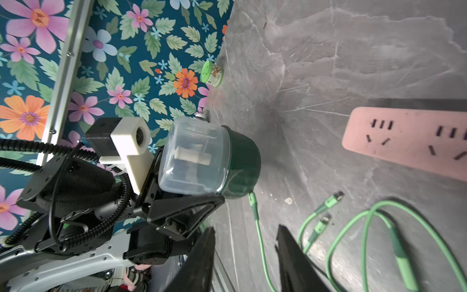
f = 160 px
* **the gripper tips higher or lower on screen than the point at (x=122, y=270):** higher
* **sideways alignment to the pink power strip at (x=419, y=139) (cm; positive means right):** 14.3
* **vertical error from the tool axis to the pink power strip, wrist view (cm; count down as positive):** -3.0
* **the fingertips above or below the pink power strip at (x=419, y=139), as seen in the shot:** below
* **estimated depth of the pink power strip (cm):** 13.2
